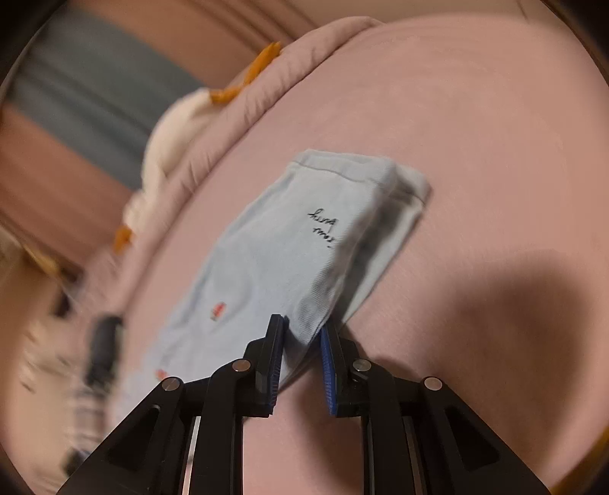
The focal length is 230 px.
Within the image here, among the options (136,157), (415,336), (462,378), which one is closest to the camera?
(462,378)

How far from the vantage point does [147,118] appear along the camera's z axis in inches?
32.89

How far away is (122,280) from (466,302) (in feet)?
2.497

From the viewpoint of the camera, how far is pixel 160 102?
2.693ft

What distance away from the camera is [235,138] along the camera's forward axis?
1.438 feet

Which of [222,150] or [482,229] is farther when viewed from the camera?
[222,150]

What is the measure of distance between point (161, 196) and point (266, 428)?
56.5 centimetres

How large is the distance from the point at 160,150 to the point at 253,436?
72.3 cm

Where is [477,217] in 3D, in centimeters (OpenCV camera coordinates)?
(8.0, -1.9, 8.7)

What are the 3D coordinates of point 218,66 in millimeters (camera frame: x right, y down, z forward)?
(-440, -993, 848)

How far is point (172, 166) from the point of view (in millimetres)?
575

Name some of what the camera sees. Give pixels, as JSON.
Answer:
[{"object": "pants", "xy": [304, 248]}]

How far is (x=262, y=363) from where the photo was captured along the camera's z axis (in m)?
0.079

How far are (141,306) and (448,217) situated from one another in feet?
1.833

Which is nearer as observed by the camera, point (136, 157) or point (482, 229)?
point (482, 229)

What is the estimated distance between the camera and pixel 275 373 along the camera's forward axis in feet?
0.262

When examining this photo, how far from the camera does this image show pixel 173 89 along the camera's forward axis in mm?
817

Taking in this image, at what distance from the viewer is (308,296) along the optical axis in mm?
112
